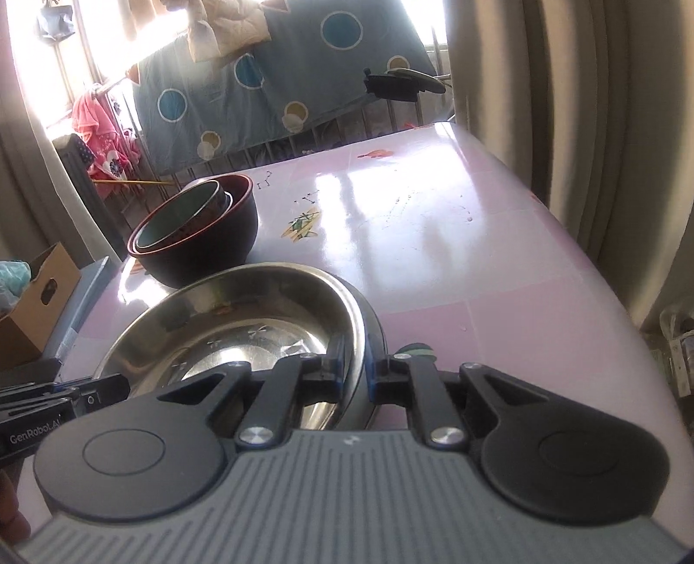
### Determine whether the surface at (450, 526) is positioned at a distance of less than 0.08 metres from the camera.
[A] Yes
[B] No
A

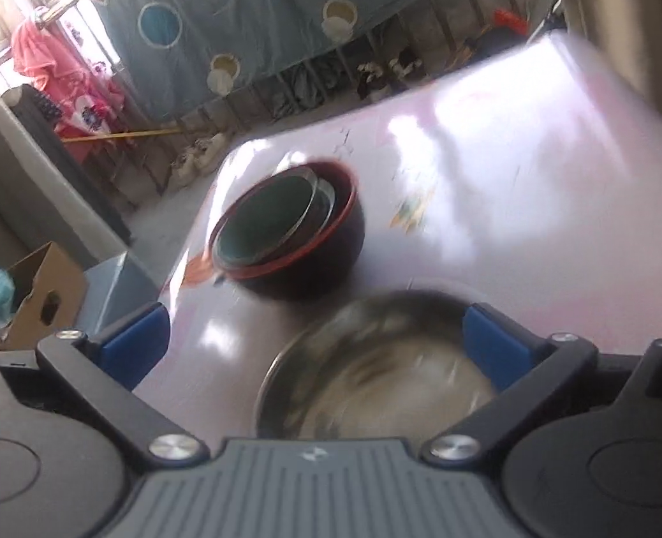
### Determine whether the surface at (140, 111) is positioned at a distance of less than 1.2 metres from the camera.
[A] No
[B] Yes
A

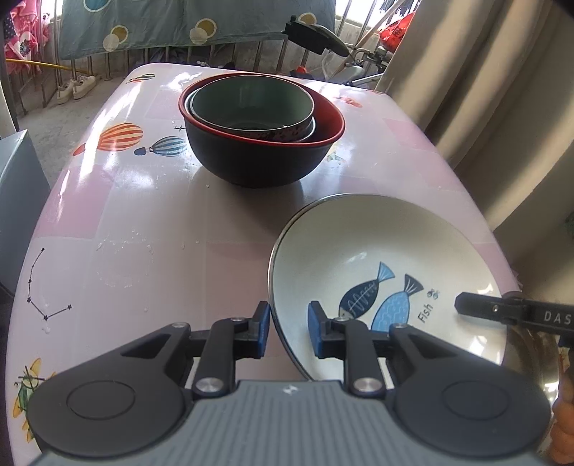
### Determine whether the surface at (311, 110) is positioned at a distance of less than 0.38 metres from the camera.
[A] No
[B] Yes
B

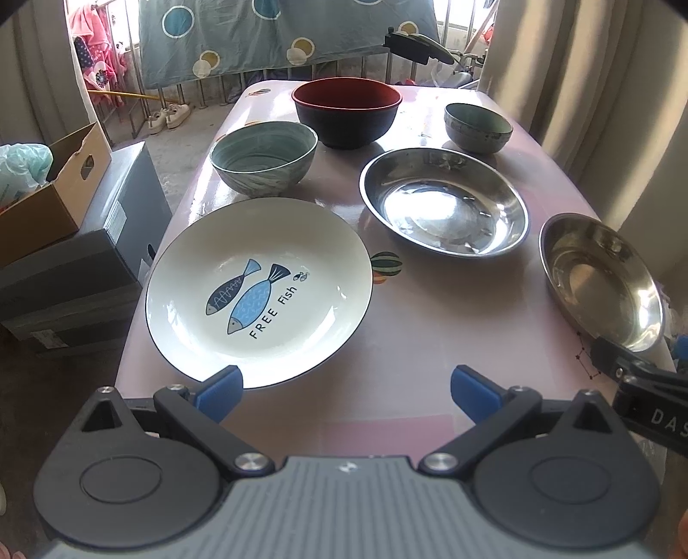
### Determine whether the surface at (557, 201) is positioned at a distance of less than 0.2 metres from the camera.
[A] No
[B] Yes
A

